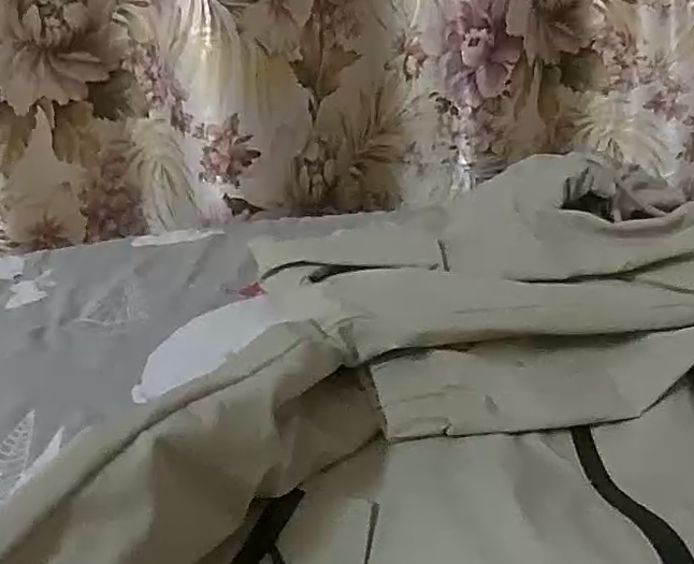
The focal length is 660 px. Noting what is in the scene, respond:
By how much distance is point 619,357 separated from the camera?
350mm

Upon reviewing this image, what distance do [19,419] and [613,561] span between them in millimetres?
312

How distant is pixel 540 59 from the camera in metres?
0.67

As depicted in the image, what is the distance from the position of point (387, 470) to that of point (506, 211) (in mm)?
216

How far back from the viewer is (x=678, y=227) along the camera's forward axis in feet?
1.40

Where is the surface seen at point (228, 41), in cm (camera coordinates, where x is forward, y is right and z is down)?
(52.6, -9.2, -20.5)

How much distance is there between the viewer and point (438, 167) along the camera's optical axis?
0.69 m

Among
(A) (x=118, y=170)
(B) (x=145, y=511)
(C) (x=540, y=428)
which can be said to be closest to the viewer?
(B) (x=145, y=511)

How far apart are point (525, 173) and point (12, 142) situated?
443 millimetres

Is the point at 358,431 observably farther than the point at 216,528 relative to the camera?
Yes

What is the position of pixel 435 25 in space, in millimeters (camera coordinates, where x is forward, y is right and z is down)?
(622, 94, -256)

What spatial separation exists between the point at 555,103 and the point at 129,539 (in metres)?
0.69

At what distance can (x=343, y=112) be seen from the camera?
0.67 meters

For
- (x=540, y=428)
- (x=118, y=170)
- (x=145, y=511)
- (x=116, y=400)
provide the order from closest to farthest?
(x=145, y=511) → (x=540, y=428) → (x=116, y=400) → (x=118, y=170)

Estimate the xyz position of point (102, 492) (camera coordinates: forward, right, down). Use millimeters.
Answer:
(187, -75, 64)

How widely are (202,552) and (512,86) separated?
1.825 feet

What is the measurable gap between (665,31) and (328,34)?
368mm

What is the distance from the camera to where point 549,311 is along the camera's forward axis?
0.35 meters

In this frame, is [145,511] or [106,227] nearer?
[145,511]

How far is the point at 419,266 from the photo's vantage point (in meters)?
0.39

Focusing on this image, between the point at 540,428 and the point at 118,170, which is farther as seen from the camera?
the point at 118,170

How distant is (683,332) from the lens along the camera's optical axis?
0.34 metres

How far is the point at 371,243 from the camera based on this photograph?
41.8 centimetres
